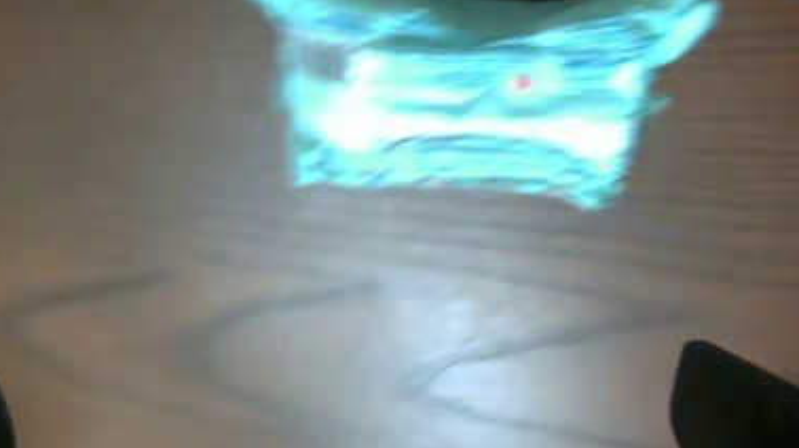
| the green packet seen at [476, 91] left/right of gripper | right |
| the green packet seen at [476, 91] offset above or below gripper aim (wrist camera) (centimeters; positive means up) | 1.1 |
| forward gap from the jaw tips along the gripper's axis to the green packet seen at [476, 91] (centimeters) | 11.4 |
